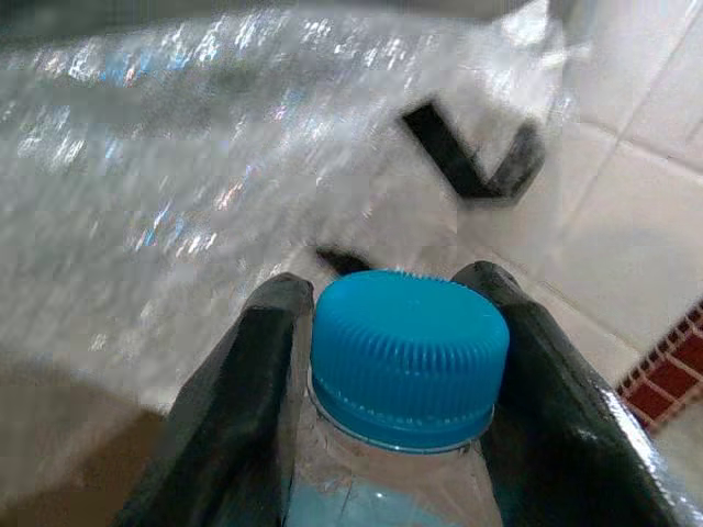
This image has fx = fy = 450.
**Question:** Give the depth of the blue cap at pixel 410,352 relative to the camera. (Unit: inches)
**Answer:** That's 2.4 inches.

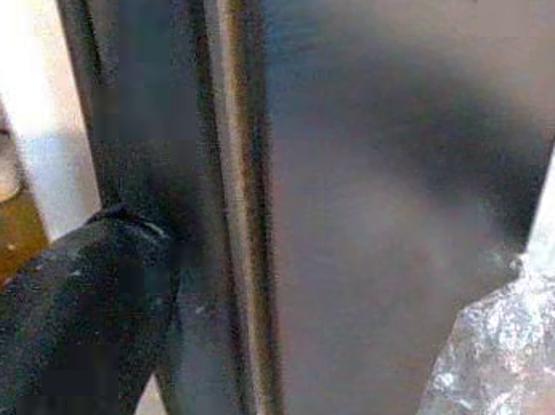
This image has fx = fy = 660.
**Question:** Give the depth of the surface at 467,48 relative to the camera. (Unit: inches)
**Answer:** That's 3.3 inches.

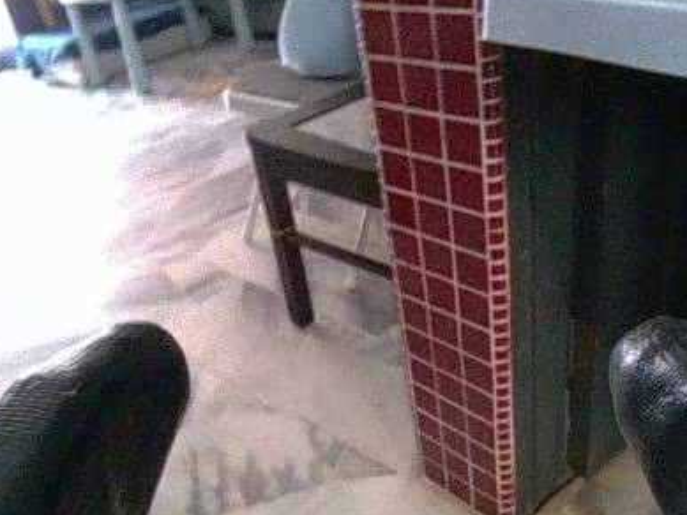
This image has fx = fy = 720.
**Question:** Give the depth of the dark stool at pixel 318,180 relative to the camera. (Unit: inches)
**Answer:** That's 45.9 inches.

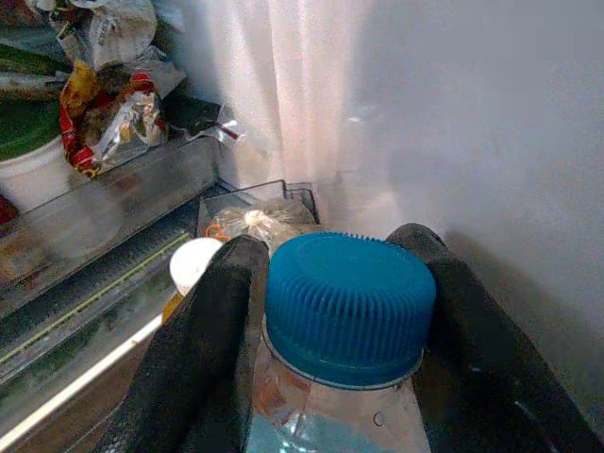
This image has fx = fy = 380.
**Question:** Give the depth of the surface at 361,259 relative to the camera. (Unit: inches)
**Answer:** That's 3.0 inches.

